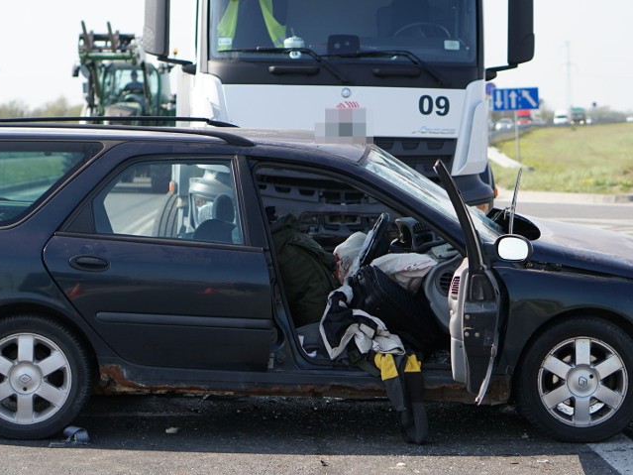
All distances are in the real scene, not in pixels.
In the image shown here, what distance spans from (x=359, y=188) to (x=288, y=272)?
68 centimetres

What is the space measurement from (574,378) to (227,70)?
4663 mm

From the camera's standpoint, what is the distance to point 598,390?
201 inches

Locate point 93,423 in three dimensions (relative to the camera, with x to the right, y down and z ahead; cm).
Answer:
(-119, 99, 561)

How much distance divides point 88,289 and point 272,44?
4206 mm

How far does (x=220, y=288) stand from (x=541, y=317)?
155 centimetres

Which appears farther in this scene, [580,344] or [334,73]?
[334,73]

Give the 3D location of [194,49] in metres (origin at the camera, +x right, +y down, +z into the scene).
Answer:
(-1.06, -1.64, 9.17)

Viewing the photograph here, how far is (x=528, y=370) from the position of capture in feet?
16.7

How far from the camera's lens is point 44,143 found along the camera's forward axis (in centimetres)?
534

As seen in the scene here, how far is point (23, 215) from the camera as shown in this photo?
5.22 meters

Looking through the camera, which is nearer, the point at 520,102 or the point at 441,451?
the point at 441,451

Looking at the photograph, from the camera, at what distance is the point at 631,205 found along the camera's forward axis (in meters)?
23.4

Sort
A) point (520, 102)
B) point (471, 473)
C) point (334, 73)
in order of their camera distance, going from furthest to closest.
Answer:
point (520, 102) > point (334, 73) > point (471, 473)

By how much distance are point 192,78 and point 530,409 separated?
217 inches

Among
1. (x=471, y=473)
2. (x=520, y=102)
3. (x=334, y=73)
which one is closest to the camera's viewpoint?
(x=471, y=473)

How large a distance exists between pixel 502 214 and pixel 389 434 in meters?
1.66

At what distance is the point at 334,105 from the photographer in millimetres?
8829

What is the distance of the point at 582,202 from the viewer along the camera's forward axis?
2546 centimetres

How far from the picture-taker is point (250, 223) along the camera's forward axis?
206 inches

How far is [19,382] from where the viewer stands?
5.17 meters

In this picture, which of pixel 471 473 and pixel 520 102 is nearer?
pixel 471 473

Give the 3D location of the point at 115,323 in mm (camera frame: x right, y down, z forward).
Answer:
(-982, 421, 5143)
